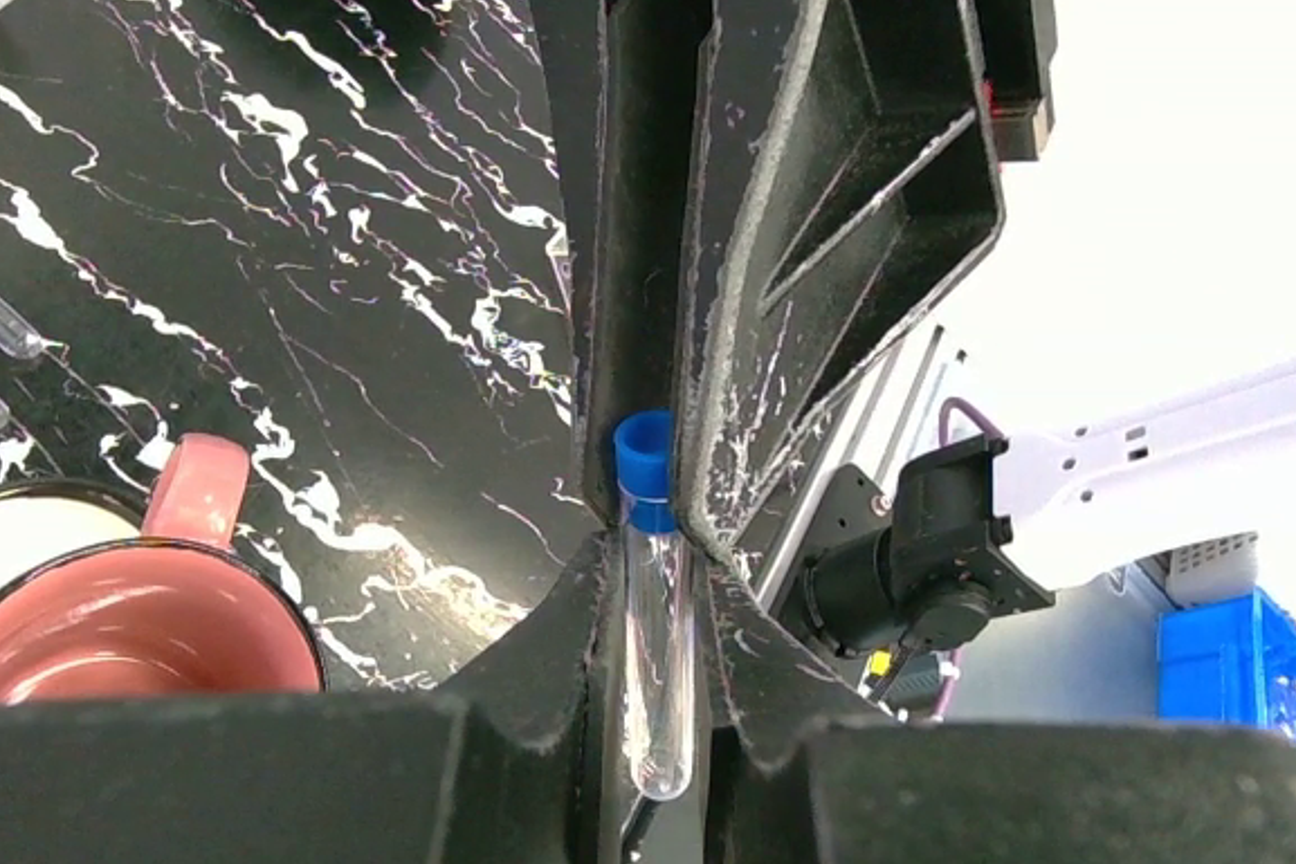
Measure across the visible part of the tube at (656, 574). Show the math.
True size ≈ 6.4 cm
Edges: (651, 411), (663, 799)
Size in pixels = √((663 - 651)² + (799 - 411)²) = 388 px
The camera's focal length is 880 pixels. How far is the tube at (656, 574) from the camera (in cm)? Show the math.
Distance = focal length · true size / size in pixels = 880 · 6.4 / 388 = 14.5 cm
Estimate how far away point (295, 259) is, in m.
0.411
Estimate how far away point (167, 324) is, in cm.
36.5
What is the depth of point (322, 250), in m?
0.422
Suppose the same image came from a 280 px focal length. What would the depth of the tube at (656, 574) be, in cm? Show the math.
Distance = focal length · true size / size in pixels = 280 · 6.4 / 388 = 4.6 cm
